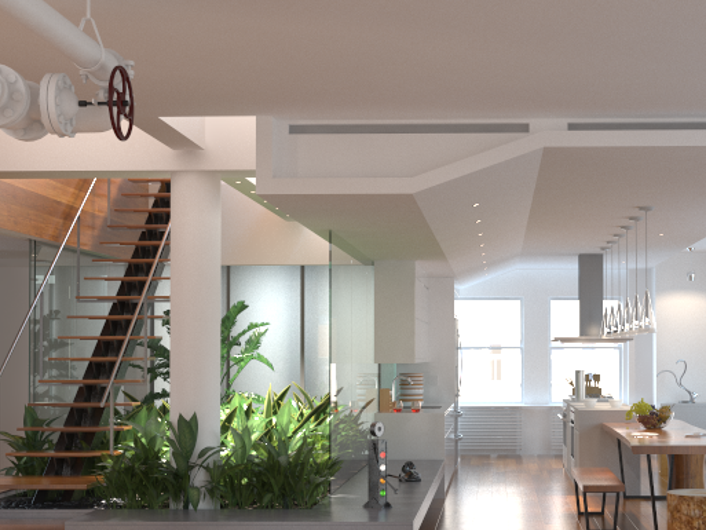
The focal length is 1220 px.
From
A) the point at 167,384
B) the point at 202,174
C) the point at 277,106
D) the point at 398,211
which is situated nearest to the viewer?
the point at 277,106

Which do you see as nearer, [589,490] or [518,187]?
[518,187]

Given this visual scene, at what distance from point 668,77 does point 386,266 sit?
238 inches

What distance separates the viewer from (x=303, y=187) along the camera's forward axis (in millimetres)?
6922

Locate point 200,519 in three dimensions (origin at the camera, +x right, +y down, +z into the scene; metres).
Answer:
(-0.92, 1.54, 7.45)

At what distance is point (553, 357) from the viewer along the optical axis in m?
16.6

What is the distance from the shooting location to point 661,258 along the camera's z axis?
1445cm

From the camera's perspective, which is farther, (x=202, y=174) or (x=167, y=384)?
(x=167, y=384)

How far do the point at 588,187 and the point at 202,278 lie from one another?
8.85ft

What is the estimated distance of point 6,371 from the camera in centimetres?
1289

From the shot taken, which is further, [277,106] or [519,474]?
[519,474]

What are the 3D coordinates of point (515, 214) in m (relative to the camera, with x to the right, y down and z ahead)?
(1.29, -0.41, 9.66)

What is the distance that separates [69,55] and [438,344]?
10.1 m

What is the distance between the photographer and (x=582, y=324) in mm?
13837

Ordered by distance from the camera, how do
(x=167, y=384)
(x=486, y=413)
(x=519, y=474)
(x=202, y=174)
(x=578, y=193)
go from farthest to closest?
(x=486, y=413) → (x=519, y=474) → (x=167, y=384) → (x=578, y=193) → (x=202, y=174)

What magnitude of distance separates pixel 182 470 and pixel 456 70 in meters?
3.46

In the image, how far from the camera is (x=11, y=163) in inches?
327

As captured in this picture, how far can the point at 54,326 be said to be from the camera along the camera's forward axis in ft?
33.7

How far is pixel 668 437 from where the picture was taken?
31.1 ft

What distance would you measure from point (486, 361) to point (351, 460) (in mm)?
7015

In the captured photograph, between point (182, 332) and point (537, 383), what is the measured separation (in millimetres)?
9176

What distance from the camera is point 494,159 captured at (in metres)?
6.80

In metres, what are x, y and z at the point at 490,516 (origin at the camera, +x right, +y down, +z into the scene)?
(1.15, 2.12, 10.11)
